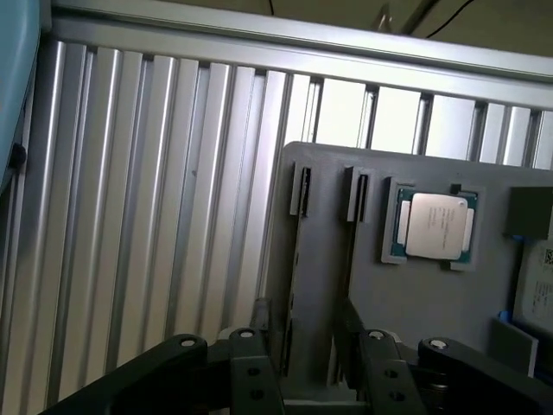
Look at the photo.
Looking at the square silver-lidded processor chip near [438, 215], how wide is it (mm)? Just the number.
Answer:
37
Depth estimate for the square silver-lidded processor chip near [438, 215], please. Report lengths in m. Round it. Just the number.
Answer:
0.22
